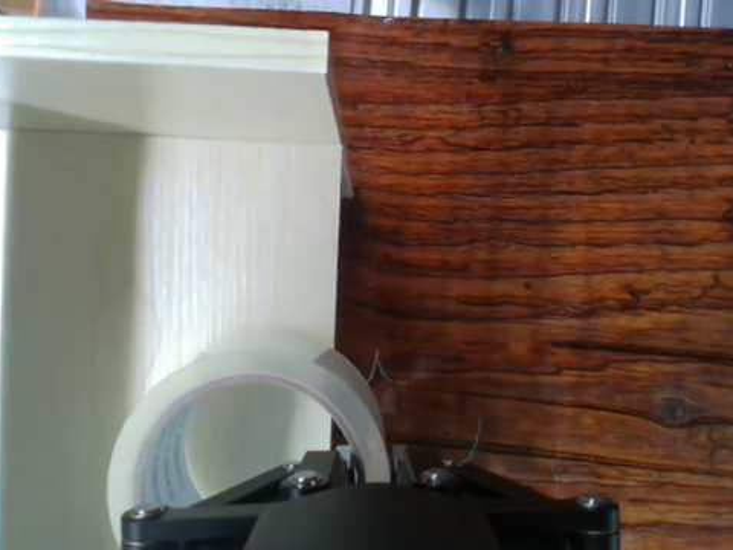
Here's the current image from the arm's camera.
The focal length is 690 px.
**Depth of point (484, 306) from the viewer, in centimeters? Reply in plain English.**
Somewhere near 57.3 cm.

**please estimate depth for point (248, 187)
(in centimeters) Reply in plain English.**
31.2 cm, roughly.

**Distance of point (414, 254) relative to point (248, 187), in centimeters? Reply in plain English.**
I'd say 27.8 cm.

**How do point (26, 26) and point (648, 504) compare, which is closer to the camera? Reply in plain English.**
Point (26, 26), it seems.

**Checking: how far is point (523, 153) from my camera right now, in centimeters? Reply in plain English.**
57.1 cm from the camera.

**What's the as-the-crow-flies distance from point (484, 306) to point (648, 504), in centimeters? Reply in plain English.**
About 21.4 cm.

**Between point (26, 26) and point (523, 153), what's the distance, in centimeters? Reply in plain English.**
The distance is about 44.2 cm.

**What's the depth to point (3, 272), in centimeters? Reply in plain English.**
Estimated at 31.3 cm.

